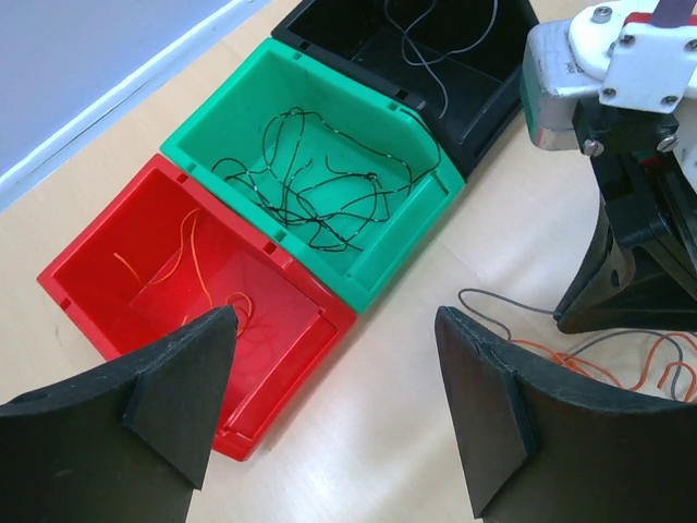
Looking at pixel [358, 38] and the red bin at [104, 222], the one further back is pixel [358, 38].
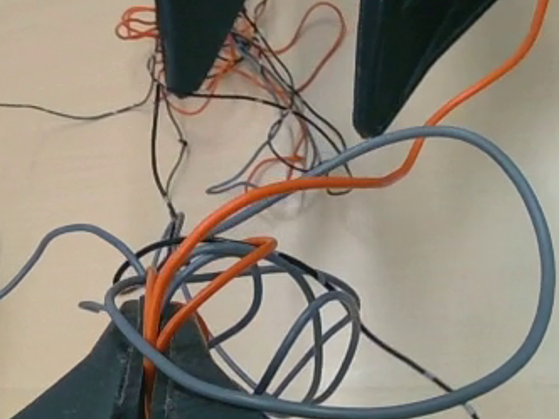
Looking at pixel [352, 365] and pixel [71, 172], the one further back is pixel [71, 172].
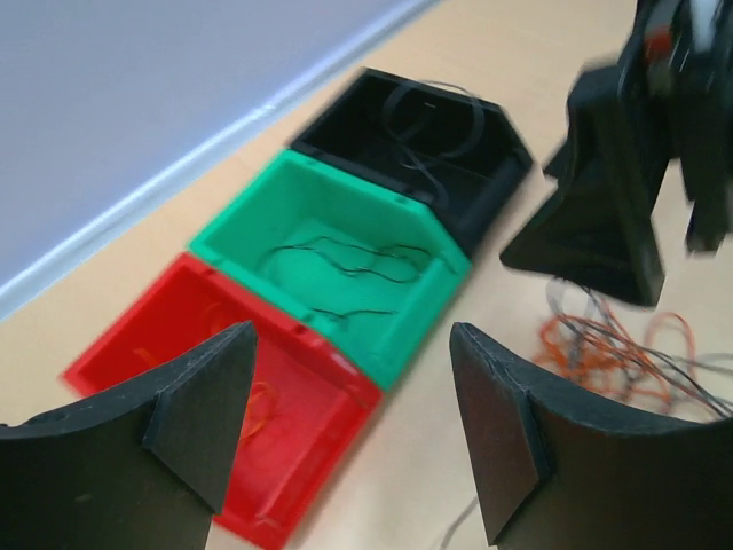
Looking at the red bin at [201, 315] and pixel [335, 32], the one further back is pixel [335, 32].
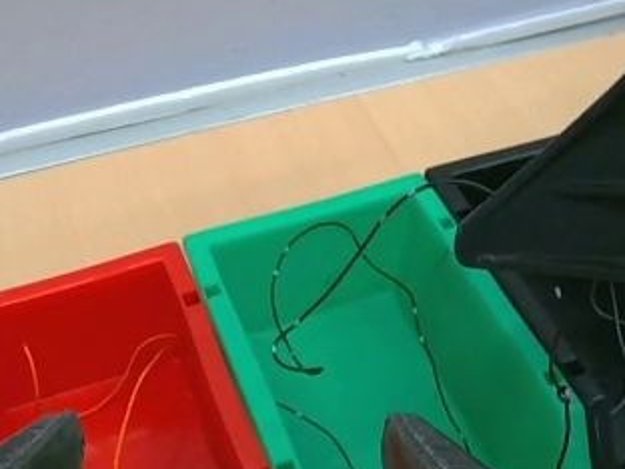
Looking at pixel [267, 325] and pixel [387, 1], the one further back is pixel [387, 1].
